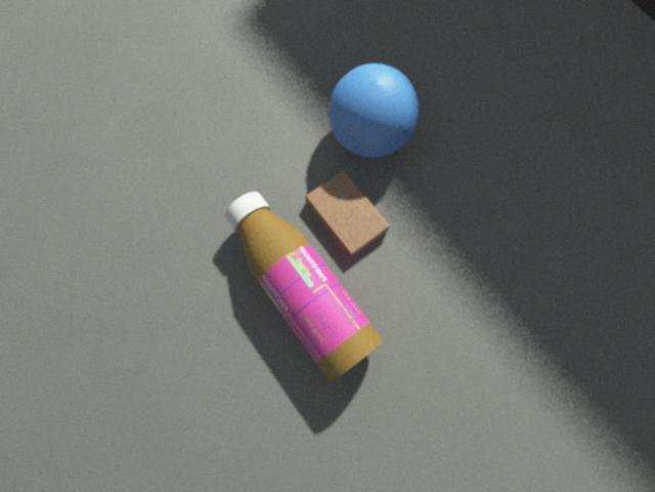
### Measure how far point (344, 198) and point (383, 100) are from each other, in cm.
8 centimeters.

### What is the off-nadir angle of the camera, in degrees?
16 deg.

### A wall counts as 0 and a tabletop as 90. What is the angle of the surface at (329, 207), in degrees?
90 deg.

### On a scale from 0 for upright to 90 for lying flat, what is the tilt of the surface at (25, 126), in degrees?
90 deg.

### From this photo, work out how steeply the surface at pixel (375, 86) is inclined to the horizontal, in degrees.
7 deg.

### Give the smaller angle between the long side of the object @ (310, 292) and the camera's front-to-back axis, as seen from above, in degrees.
41 deg.

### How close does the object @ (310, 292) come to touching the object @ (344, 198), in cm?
2 centimeters.

